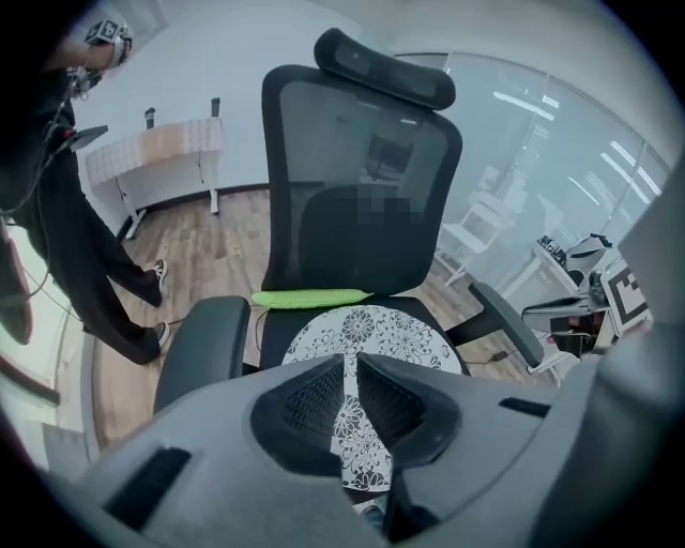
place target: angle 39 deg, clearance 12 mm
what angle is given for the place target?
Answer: the place target's angle is 39 deg.
Please estimate how far the cushion @ (368, 328) lies from the surface at (422, 285). A rough figure will do. Write numbers in words.
Answer: one thousand fifty-four millimetres
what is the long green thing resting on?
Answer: it's resting on the seat of the black office chair, near the backrest.
Find the depth of the surface at (422, 285). A rough figure will do. Write numbers in words.
Answer: one thousand two hundred seventy-seven millimetres
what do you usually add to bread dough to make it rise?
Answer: yeast
Is the cushion @ (368, 328) at less than 920 millimetres from the camera? Reply YES or NO.
Answer: YES
Tell me if the surface at (346, 245) is nearer to the camera than 180 millimetres. Reply YES or NO.
Answer: NO
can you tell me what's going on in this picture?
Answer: a gripper is reaching over a black mesh office chair that has a round patterned mat and a long green object on its seat, with someone standing off to the left in a room with a glass wall.
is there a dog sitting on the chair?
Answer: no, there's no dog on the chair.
